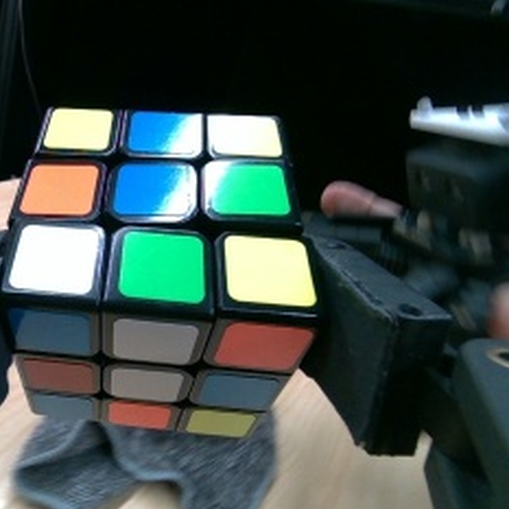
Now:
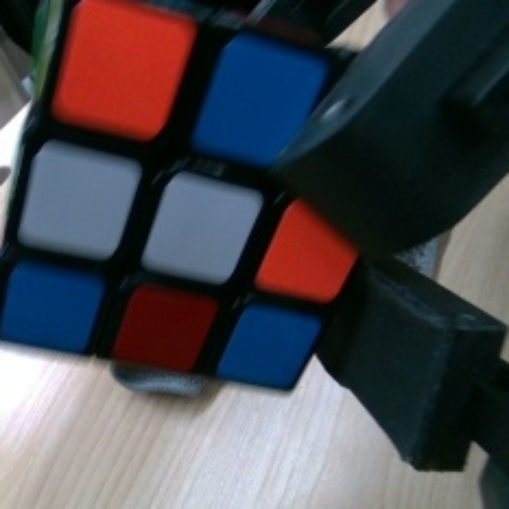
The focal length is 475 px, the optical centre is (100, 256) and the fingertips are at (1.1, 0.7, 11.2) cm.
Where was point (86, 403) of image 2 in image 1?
out of view
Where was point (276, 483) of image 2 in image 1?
out of view
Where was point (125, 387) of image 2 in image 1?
[15, 486]
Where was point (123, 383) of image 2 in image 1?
[16, 481]
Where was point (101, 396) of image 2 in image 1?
out of view
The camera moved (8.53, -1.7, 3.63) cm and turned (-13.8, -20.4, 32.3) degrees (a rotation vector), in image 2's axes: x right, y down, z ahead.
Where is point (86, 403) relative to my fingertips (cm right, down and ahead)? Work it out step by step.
Match in image 1: out of view, so can't triangulate
Depth by eye ≈ 23.6 cm
Right of the camera = (x - centre x) · depth / focal length = (86 - 100) · 23.6 / 475 = -0.7 cm
Down from the camera = (y - centre y) · depth / focal length = (403 - 256) · 23.6 / 475 = 7.3 cm
Offset = (right, down, depth) - fingertips = (-0.7, 7.3, 23.6) - (1.1, 0.7, 11.2) = (-1.8, 6.6, 12.4) cm
Between the fingers? no
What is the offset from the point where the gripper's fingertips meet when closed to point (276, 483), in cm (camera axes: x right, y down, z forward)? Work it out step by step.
Match in image 1: out of view, so can't triangulate
Depth by eye ≈ 17.1 cm
Right of the camera = (x - centre x) · depth / focal length = (276 - 100) · 17.1 / 475 = 6.3 cm
Down from the camera = (y - centre y) · depth / focal length = (483 - 256) · 17.1 / 475 = 8.2 cm
Offset = (right, down, depth) - fingertips = (6.3, 8.2, 17.1) - (1.1, 0.7, 11.2) = (5.2, 7.5, 5.9) cm
Between the fingers? no
